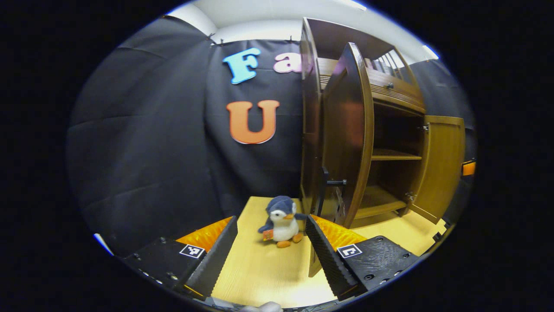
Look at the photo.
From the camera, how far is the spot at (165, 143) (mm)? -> around 443 millimetres
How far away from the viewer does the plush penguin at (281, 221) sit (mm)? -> around 399 millimetres
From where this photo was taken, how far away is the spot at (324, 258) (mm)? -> around 71 millimetres
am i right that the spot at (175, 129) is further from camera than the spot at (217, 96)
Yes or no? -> no
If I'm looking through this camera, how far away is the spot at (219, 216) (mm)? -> around 774 millimetres
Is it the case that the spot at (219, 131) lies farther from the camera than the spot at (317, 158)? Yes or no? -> yes
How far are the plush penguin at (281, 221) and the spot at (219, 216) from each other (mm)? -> around 572 millimetres
